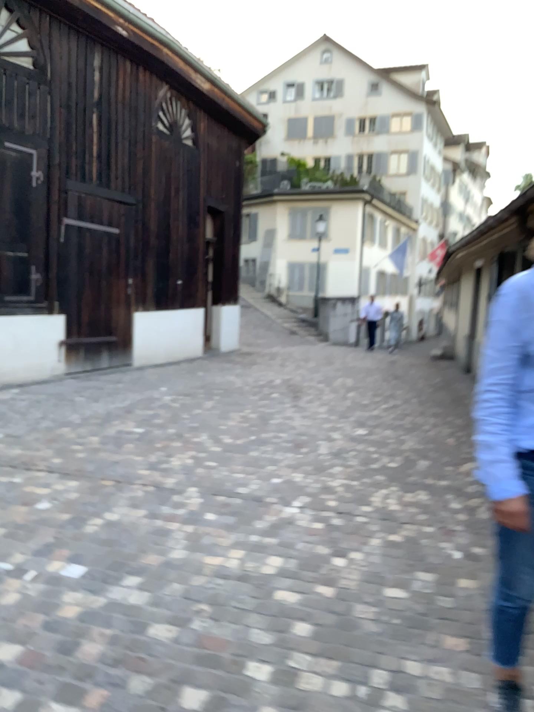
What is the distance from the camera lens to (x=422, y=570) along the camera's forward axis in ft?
9.18

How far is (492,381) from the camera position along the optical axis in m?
1.63

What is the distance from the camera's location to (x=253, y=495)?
3732mm

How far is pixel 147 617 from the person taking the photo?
2350mm

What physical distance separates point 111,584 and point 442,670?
4.54 feet

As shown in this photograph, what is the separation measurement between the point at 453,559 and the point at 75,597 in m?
1.76

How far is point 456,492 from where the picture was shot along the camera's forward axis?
152 inches

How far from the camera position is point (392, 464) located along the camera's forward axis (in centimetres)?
443

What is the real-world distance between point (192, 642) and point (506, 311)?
1.60 metres

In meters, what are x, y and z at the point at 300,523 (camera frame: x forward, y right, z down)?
(3.31, 0.19, 0.96)

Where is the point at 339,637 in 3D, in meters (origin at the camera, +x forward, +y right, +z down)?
(2.26, 0.28, 1.09)

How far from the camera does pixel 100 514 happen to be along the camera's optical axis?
334 centimetres

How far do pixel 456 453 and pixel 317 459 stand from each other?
1.16m

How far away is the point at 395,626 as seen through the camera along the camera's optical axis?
2.34m

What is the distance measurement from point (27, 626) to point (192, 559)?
803 millimetres

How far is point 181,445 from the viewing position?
4.82 m

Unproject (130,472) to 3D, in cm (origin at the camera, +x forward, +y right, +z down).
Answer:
(408, -92, 85)

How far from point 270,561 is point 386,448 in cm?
227
